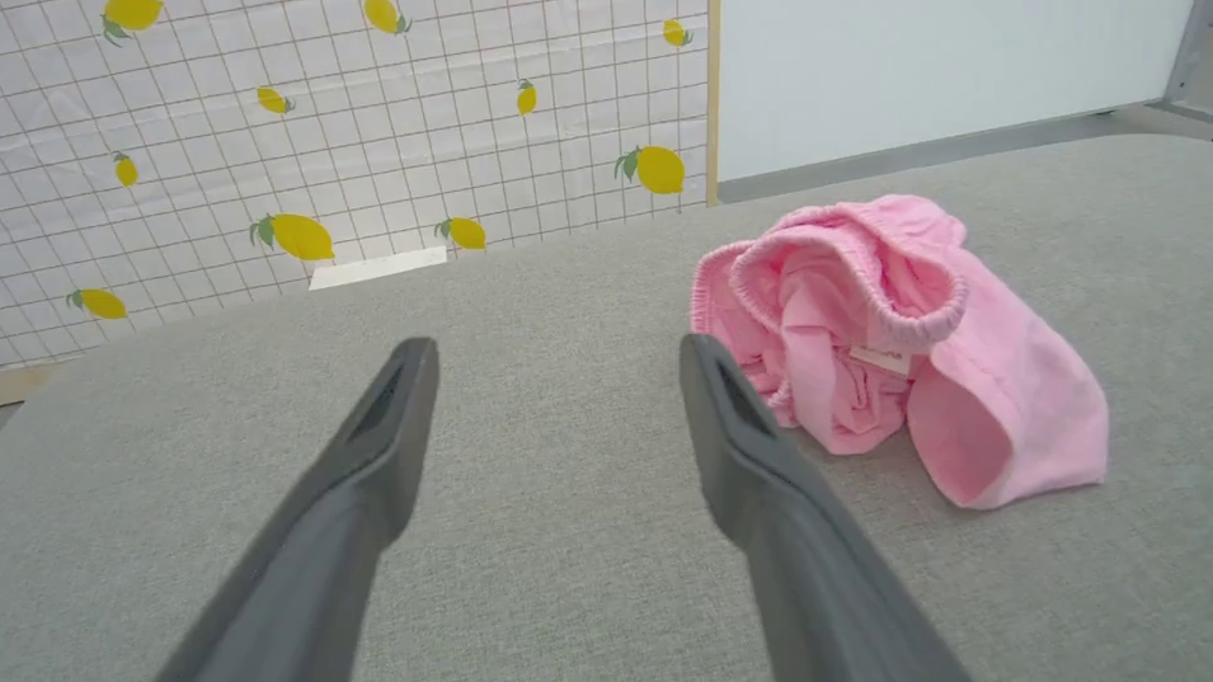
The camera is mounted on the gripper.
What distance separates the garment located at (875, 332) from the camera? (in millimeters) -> about 236 millimeters
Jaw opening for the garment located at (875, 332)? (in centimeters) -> about 9.9 centimeters
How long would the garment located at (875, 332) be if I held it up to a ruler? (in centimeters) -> about 15.6 centimeters
